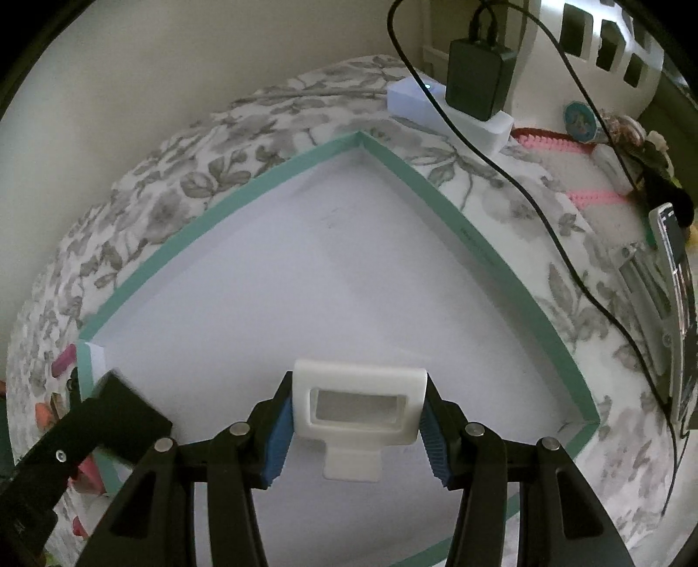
depth of the spot at (446,483)
roughly 0.064 meters
From this vantage point, how far off is the spot at (447,115)?
roughly 0.169 meters
Less than 0.08 meters between the lens and the spot at (387,515)? Return a boolean.
false
